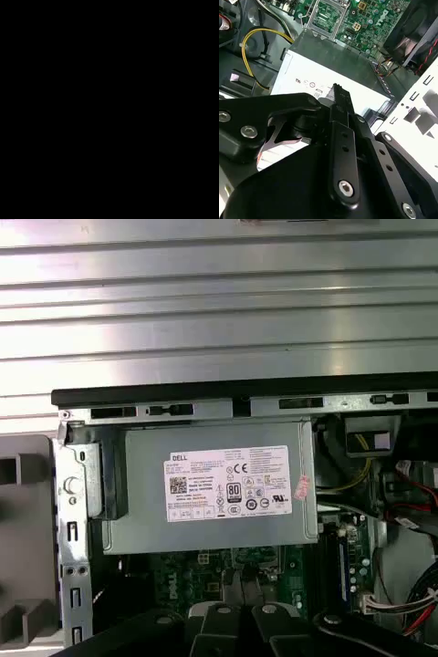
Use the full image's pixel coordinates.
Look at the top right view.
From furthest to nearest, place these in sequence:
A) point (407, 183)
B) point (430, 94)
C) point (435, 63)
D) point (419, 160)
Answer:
point (419, 160), point (430, 94), point (435, 63), point (407, 183)

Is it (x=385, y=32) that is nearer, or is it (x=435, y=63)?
(x=435, y=63)

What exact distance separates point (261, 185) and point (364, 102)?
185mm

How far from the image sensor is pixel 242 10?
0.310m

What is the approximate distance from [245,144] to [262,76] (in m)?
0.282

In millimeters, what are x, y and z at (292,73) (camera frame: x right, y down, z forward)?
(-41, -41, 213)

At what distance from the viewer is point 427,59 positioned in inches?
7.78

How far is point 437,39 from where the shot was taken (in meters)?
0.185

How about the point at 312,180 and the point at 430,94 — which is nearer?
the point at 312,180

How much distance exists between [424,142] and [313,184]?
18.64 inches

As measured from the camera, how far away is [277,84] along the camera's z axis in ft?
0.723

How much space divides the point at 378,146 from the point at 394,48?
0.199 m

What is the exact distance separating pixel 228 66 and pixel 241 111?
0.815 ft

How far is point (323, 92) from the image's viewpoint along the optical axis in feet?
0.740

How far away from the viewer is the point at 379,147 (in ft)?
0.317

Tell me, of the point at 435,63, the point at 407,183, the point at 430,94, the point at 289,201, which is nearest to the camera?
the point at 289,201

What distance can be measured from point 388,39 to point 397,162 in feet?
0.722

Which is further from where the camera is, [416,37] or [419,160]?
[419,160]

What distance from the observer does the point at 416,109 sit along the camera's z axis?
1.281 ft

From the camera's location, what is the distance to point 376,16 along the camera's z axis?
12.08 inches

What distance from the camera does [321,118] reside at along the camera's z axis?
0.117 meters

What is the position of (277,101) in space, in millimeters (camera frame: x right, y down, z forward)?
(-28, -4, 103)

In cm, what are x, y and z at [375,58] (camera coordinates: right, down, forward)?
(8.6, -9.2, 34.3)
